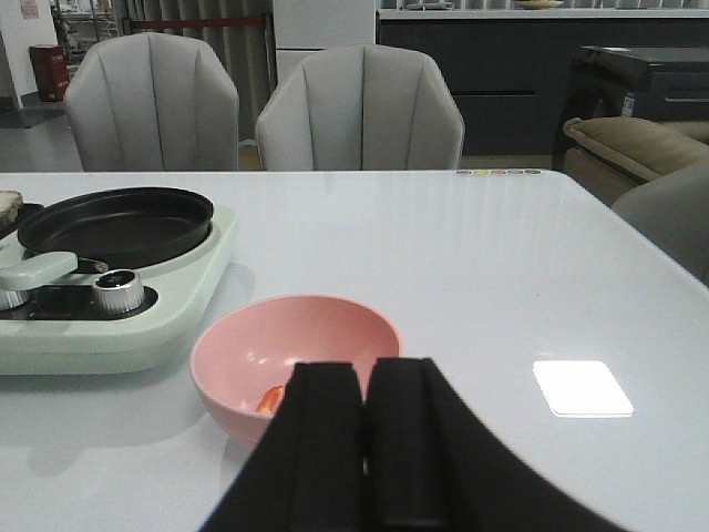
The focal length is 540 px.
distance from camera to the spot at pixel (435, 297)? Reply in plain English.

The spot at pixel (435, 297) appears at a camera distance of 52.7 centimeters.

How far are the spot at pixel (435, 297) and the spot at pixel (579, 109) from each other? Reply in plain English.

Measured in 3D, the distance from the spot at pixel (435, 297) to the spot at pixel (579, 109) is 173.9 centimeters.

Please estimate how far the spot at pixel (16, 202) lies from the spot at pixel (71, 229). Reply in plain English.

The real-world distance between the spot at pixel (16, 202) and the spot at pixel (71, 229) is approximately 9.2 centimeters.

